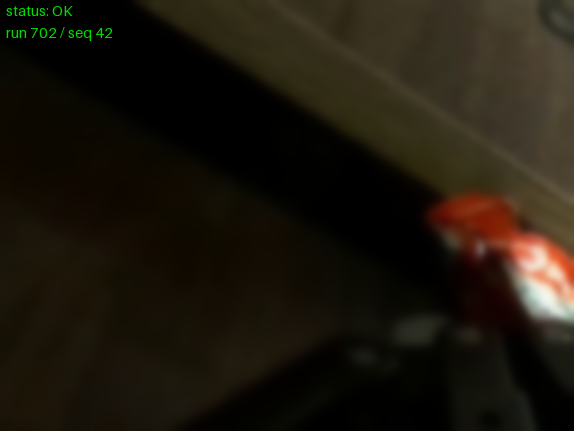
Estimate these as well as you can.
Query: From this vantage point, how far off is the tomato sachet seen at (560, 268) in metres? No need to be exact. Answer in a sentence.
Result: The camera sees the tomato sachet seen at (560, 268) at a depth of 0.14 metres.
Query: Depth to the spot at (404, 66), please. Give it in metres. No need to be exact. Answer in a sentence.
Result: The spot at (404, 66) has a depth from the camera of 0.14 metres.
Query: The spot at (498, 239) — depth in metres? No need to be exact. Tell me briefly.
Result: The camera depth at the spot at (498, 239) is 0.14 metres.
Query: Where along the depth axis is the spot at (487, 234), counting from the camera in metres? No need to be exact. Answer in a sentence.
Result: Measured from the camera, the spot at (487, 234) is 0.14 metres away.
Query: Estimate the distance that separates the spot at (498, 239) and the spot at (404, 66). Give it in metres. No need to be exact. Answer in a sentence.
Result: Taking depth into account, the spot at (498, 239) and the spot at (404, 66) are 0.04 metres apart.
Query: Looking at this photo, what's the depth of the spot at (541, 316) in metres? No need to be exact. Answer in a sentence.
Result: The range from the camera to the spot at (541, 316) is 0.13 metres.
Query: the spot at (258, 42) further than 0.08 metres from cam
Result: Yes
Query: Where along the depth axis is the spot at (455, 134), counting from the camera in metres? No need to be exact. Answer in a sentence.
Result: Measured from the camera, the spot at (455, 134) is 0.14 metres away.
